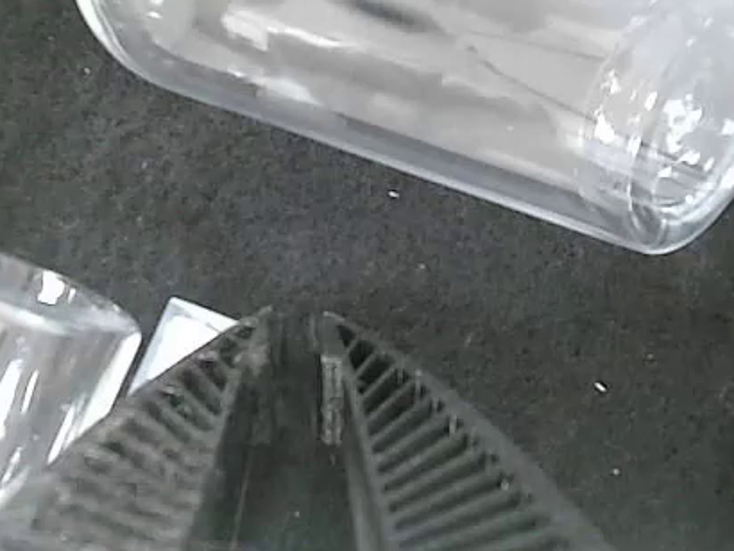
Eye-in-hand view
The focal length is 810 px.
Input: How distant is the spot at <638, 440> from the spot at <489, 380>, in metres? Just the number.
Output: 0.028
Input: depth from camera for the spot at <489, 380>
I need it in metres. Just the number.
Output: 0.143
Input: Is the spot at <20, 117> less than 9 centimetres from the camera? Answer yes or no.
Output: No.
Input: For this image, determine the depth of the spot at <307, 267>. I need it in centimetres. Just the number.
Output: 13.9
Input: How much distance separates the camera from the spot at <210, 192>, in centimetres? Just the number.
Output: 13.7
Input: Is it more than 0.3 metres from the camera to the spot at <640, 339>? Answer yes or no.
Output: No.
